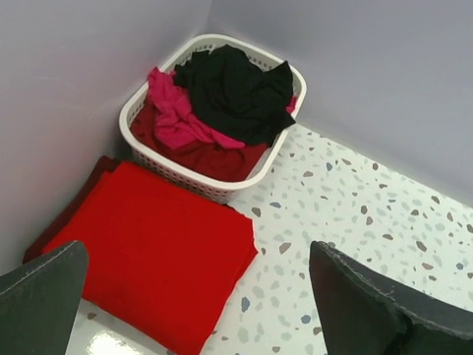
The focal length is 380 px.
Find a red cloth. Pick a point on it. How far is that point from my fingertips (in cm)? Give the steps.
Where the fingertips would meet: at (196, 249), depth ≈ 14.8 cm
Red cloth: at (170, 252), depth ≈ 50.1 cm
Ahead = object depth − fingertip depth = 50.1 − 14.8 = 35.3 cm
Right of the fingertips ≈ -5.3 cm
Down from the fingertips ≈ 6.2 cm
Straight-line distance = √(ahead² + right² + down²) = √(35.3² + (-5.3)² + 6.2²) = 36.2 cm
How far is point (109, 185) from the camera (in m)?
0.544
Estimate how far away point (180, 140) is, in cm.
58.5
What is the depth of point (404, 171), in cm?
76.0
